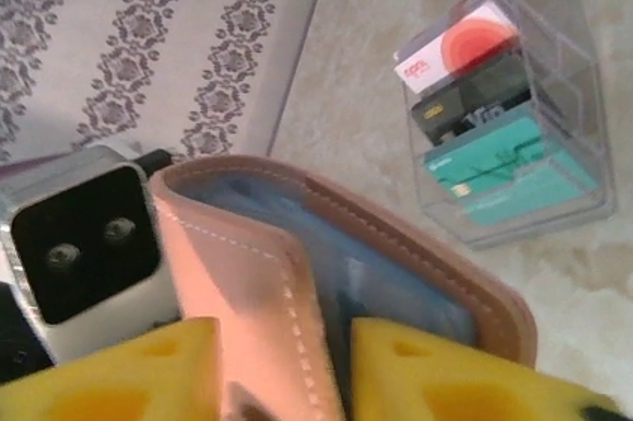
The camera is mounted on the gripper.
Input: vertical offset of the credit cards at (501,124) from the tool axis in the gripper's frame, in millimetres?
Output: down by 66
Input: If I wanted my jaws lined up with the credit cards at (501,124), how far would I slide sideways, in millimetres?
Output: right by 116
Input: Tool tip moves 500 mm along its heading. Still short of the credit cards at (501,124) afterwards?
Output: No
